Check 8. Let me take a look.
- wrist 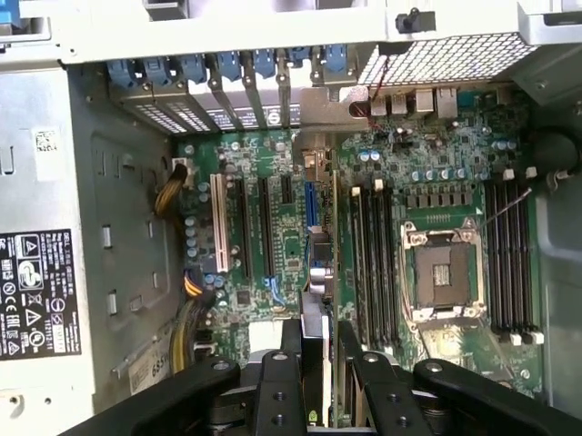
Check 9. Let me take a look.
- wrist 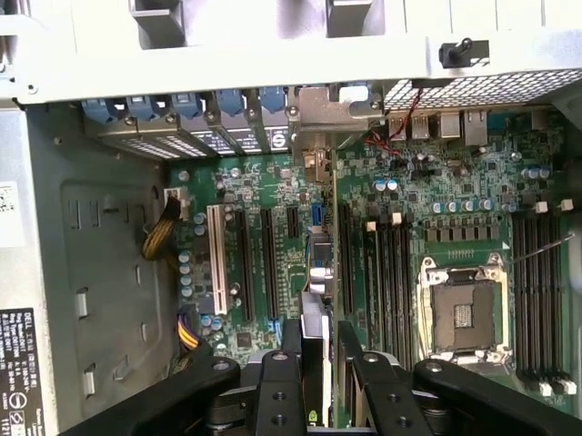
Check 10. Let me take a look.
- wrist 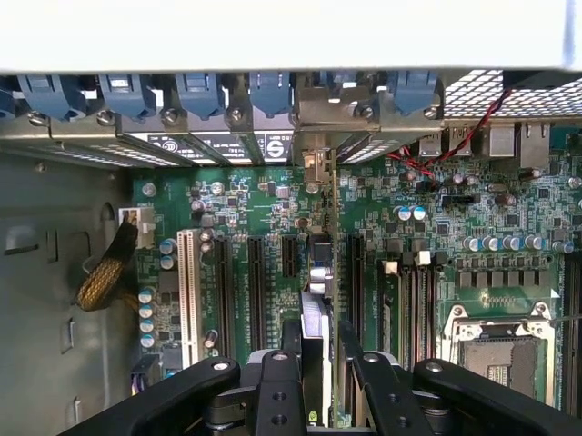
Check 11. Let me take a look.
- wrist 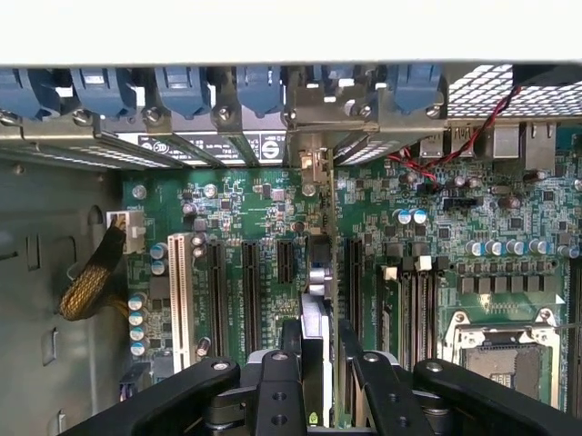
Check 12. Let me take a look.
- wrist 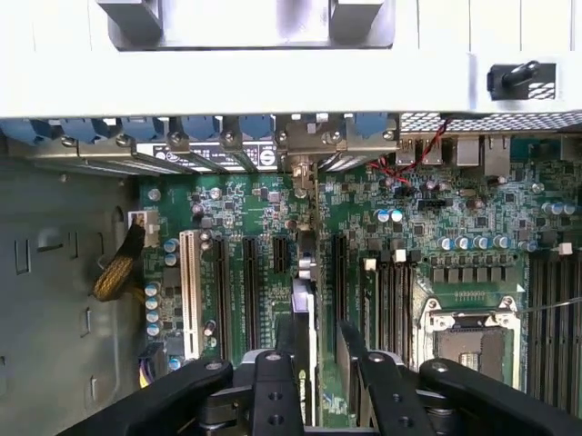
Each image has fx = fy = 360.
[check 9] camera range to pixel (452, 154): 28.8 cm
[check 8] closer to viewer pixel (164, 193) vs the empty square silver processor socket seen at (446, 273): Pixel (164, 193)
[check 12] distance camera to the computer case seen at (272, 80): 9.4 cm
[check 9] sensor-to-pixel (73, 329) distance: 16.1 cm
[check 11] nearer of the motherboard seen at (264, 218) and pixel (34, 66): Pixel (34, 66)
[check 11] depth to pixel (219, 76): 9.6 cm
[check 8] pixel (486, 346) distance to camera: 32.7 cm
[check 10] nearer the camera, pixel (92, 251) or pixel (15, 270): Pixel (15, 270)
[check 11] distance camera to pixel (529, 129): 18.6 cm
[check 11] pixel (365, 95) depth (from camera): 10.2 cm
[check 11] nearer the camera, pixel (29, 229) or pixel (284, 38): Pixel (284, 38)
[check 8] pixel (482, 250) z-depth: 32.6 cm
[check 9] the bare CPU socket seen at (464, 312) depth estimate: 29.4 cm
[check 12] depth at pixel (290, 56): 9.4 cm
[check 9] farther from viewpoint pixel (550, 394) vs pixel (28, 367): Pixel (550, 394)
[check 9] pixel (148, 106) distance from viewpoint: 16.4 cm
